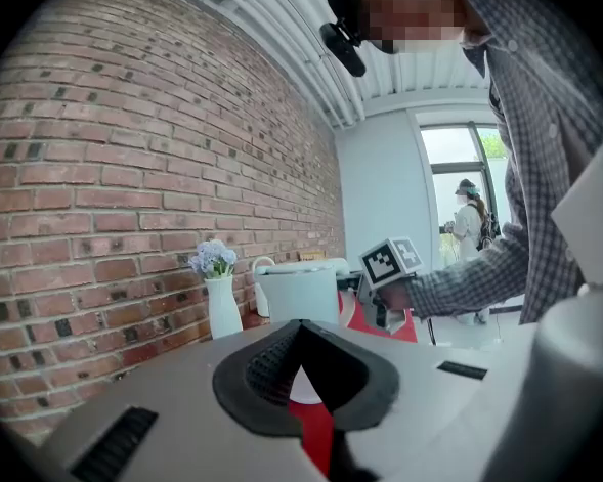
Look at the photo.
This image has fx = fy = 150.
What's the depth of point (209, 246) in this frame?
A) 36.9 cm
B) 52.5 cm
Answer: A
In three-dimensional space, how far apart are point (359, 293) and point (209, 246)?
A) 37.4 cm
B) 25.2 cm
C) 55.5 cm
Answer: A
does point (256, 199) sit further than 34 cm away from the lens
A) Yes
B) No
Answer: A
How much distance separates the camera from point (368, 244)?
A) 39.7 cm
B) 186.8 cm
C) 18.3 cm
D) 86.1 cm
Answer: B
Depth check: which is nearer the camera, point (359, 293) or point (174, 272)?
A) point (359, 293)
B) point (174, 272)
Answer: A
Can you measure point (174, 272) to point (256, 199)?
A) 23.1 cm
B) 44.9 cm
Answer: B
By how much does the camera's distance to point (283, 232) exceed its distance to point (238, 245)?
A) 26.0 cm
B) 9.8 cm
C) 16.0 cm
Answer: A
